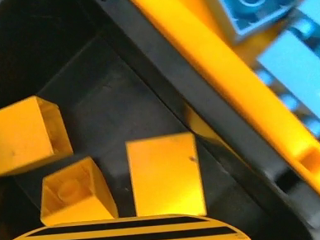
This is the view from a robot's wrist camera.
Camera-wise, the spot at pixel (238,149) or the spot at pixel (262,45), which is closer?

The spot at pixel (238,149)

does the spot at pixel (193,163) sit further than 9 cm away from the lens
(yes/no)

Yes

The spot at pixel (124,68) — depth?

19.0 cm

